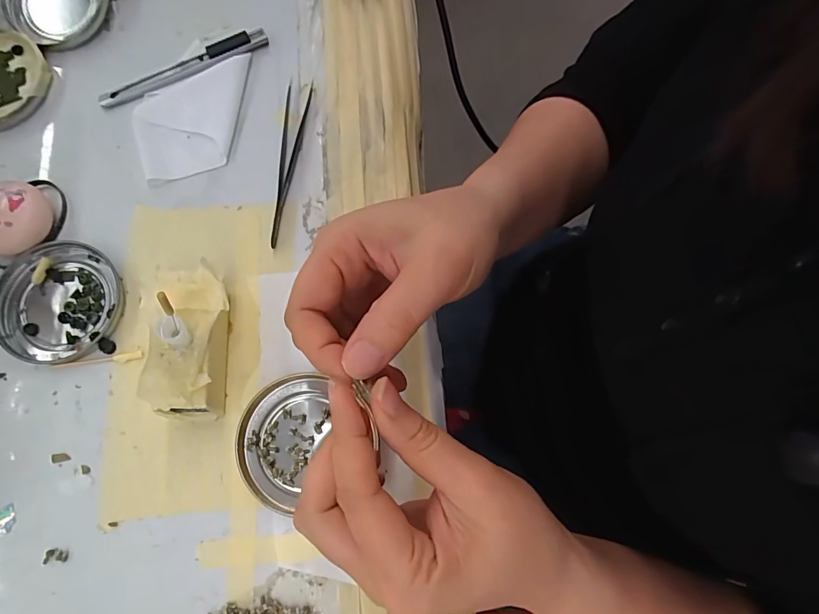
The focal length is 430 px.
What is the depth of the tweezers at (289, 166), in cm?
29.2
